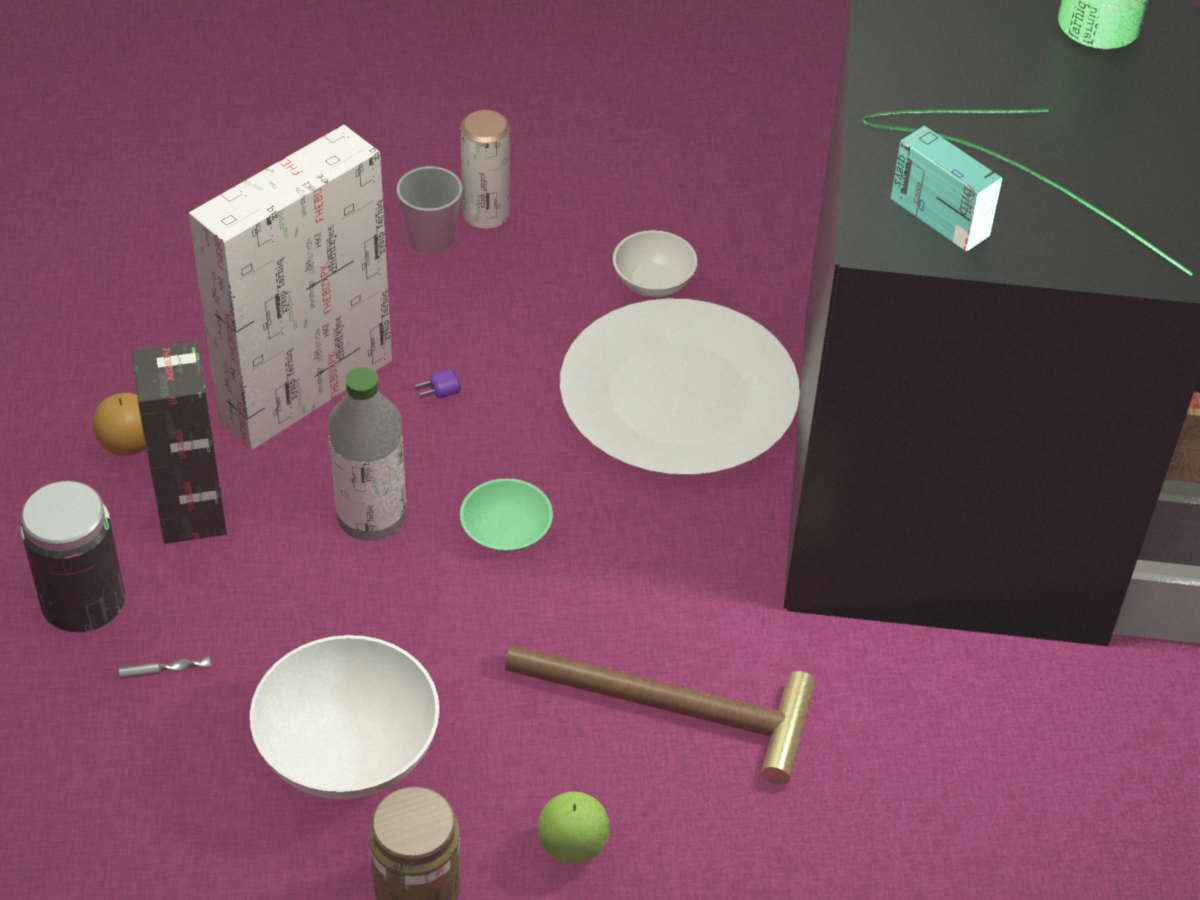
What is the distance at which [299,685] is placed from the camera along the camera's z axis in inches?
80.79

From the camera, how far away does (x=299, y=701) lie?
6.732 feet

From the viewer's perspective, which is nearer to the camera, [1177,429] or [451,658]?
[1177,429]

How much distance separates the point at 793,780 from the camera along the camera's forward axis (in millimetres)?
2034

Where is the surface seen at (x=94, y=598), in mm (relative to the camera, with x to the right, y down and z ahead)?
(-470, 138, 2083)

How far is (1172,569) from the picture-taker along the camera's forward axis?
219.8 cm

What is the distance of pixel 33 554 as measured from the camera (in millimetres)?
2037

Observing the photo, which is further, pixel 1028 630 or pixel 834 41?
pixel 834 41

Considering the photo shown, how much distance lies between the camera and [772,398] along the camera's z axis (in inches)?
91.68

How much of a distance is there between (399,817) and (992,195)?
0.71 m

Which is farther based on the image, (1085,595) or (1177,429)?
(1085,595)

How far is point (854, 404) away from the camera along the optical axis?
1934 millimetres

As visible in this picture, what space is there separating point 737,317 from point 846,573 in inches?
15.63

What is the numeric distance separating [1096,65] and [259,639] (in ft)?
3.06

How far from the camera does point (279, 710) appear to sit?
6.679ft

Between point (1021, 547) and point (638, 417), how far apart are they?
453mm

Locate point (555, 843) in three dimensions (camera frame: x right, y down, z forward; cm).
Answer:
(-3.8, 34.0, 193.5)
